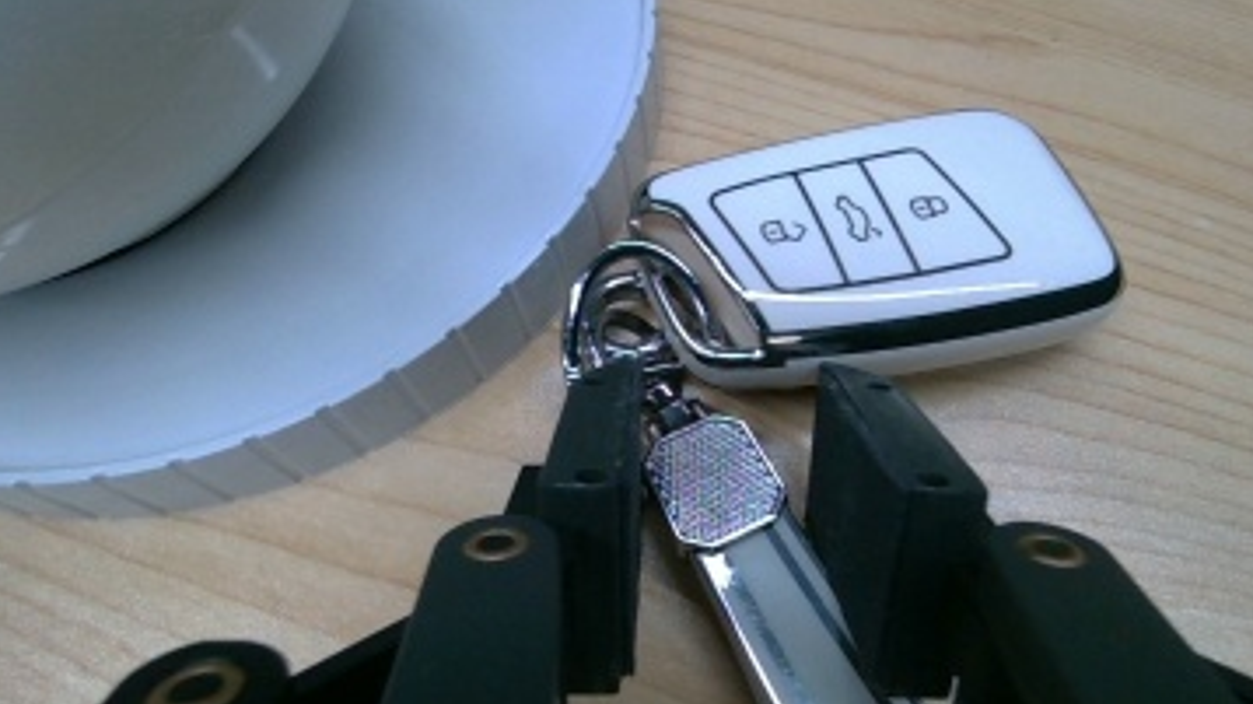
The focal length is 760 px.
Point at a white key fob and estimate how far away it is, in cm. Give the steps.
Position in the image: (894, 246)
Opposite edges: (655, 297), (1091, 210)
Apparent size = √((1091 - 655)² + (297 - 210)²) = 445 px
Real size ≈ 6.5 cm
Depth = focal length · real size / apparent size = 760 · 6.5 / 445 = 11.1 cm
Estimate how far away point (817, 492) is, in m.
0.097
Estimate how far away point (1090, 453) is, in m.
0.113
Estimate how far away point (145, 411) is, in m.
0.103
